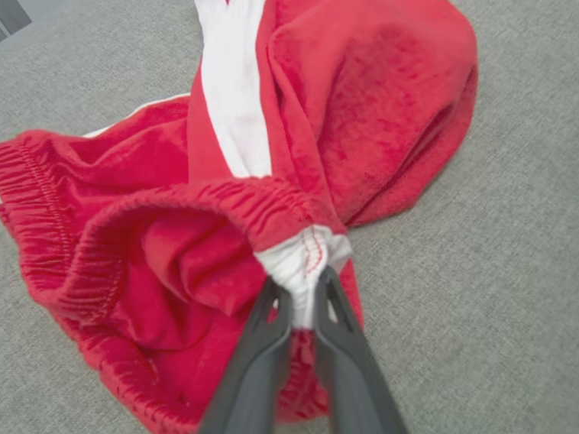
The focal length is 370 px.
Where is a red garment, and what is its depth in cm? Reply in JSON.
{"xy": [197, 201], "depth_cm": 9.6}
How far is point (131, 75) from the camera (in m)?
0.229
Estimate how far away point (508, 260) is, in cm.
15.9
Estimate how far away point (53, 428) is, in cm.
13.9
